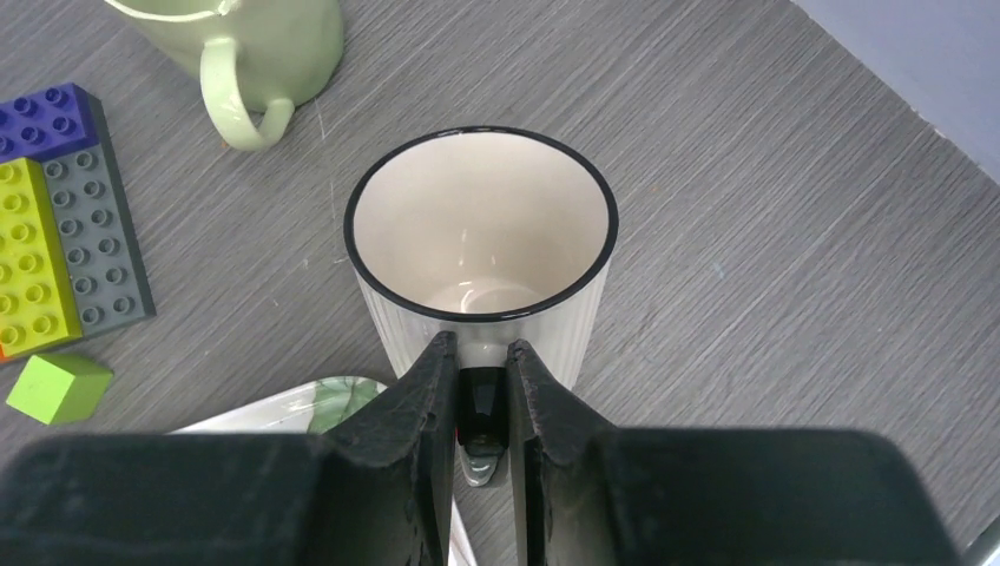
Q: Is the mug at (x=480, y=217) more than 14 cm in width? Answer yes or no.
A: No.
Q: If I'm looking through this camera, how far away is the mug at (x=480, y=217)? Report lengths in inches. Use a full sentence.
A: From the viewpoint of this photo, the mug at (x=480, y=217) is 8 in away.
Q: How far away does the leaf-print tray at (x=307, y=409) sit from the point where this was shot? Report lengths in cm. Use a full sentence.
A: The leaf-print tray at (x=307, y=409) lies at roughly 25 cm from the camera.
